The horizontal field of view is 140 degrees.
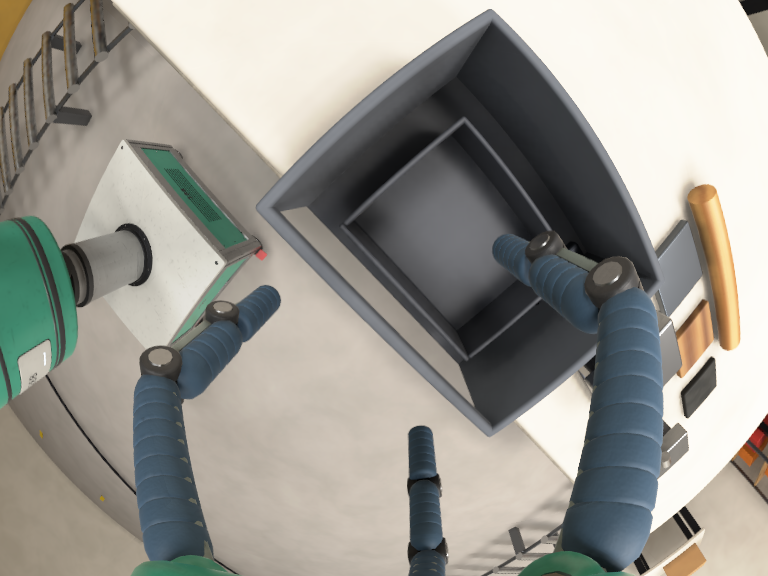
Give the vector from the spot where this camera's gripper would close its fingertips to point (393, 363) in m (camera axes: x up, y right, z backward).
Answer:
(-0.265, 0.029, -1.027)

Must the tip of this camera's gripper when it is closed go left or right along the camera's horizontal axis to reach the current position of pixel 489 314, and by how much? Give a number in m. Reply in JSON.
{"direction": "right", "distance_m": 0.082}

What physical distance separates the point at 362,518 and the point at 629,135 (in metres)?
2.050

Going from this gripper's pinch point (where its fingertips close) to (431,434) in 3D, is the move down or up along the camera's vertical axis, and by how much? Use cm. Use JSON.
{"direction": "down", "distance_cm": 6.5}

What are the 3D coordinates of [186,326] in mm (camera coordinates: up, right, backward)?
(-134, -688, -944)

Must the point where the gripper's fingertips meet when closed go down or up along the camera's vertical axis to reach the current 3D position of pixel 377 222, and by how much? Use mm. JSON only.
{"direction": "up", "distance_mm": 79}

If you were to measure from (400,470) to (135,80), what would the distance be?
2.194 m

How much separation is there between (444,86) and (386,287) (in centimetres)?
18.3

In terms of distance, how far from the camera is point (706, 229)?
0.231 m

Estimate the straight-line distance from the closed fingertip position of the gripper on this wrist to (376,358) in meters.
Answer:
1.051

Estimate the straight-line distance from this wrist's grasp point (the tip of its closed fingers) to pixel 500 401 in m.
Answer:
0.113

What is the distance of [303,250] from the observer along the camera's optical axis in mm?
164

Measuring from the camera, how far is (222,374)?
1.226m

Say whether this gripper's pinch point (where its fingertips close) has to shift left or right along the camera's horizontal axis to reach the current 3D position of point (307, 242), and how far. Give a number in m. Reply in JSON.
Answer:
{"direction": "left", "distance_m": 0.049}

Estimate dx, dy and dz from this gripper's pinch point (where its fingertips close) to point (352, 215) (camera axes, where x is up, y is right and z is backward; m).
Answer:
(0.074, -0.028, -0.038)

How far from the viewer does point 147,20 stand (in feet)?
0.629

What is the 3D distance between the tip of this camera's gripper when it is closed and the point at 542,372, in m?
0.122

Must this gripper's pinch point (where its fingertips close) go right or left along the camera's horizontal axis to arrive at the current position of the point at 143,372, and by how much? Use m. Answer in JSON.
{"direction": "left", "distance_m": 0.080}

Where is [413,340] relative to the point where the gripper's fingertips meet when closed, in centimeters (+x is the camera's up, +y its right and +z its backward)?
(-17.0, 10.3, -99.7)

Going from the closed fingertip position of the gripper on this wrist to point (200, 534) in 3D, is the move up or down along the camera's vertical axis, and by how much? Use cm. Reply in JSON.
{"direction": "down", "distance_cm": 2.5}
